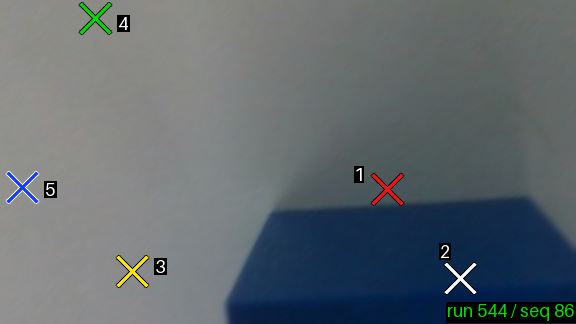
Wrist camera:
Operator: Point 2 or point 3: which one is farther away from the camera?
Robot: Point 3.
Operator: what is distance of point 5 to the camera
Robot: 15.6cm.
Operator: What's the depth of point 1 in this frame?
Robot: 15.2cm.
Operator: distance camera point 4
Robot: 15.1cm.
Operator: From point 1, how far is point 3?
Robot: 5.0cm.
